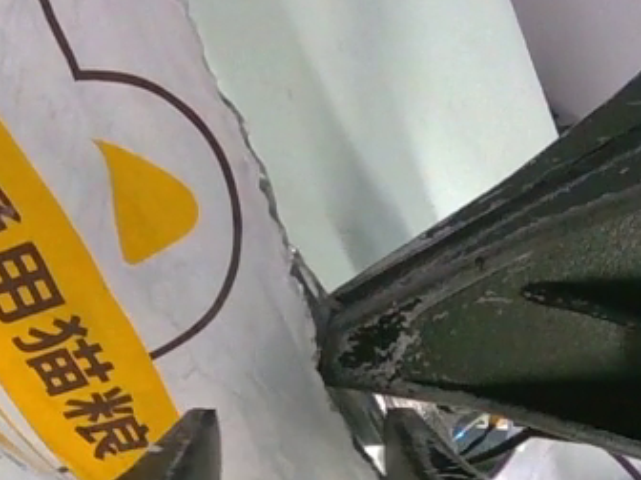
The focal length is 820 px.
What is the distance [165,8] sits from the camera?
0.13 meters

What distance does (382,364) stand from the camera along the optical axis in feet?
0.46

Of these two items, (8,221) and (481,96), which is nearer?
(8,221)

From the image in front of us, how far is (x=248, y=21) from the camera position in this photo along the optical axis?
19.60 inches

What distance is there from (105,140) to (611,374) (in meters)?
0.10

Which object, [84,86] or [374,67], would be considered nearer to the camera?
[84,86]

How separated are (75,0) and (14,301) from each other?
6.1cm

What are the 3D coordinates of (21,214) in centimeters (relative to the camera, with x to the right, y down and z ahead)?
(-5.4, -0.4, 14.9)

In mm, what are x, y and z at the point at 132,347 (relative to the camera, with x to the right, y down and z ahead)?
(-36, 21, 155)

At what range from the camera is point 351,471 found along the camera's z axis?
15.3 cm

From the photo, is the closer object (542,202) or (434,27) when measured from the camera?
(542,202)

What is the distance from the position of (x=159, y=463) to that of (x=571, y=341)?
0.239 ft

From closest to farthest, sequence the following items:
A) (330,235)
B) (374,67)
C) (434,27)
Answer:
(330,235) → (374,67) → (434,27)

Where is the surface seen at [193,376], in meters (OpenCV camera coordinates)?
(-0.024, 0.026, 0.152)

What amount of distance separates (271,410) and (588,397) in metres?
0.06

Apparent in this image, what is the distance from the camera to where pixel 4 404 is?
0.564 feet

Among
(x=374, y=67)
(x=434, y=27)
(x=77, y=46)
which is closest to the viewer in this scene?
(x=77, y=46)

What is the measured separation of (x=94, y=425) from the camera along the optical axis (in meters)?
0.17

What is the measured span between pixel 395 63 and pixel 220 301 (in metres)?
0.47

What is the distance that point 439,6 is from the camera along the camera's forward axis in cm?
63.2

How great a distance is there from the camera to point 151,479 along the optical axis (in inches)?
3.99

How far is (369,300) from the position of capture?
137 millimetres

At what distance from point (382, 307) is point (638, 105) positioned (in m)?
0.05
